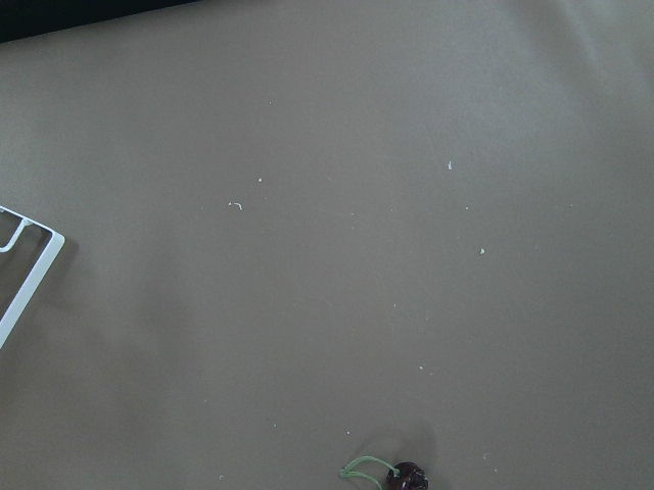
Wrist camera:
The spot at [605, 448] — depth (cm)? It's roughly 31.4 centimetres from the lens.
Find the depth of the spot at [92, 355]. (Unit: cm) The spot at [92, 355] sits about 32.6 centimetres away.
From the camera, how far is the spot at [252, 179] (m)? Close to 0.363 metres.
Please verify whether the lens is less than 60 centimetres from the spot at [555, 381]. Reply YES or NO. YES
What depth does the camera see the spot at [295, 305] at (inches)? Around 13.3 inches.
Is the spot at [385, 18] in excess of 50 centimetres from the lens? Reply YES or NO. NO
